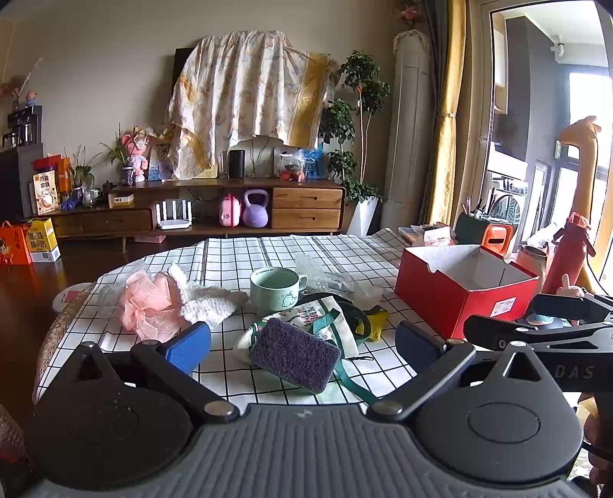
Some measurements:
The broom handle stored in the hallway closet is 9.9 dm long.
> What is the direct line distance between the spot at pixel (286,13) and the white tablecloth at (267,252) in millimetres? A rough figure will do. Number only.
1992
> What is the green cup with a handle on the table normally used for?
Holding drinks
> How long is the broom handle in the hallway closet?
The broom handle is 9.9 dm long.
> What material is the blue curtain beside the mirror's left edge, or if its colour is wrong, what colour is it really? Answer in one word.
Yellow
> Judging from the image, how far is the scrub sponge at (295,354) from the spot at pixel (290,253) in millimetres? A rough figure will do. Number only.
451
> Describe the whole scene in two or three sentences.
A table with a white grid-patterned cloth holds a mug, a dark sponge-like block, some crumpled fabrics and an open red box, with black robot grippers in the foreground. Behind it, a long wooden cabinet carries plants and assorted items, below a screen draped with a patterned cloth. A tall plant, a yellow curtain and a large mirror are on the right.
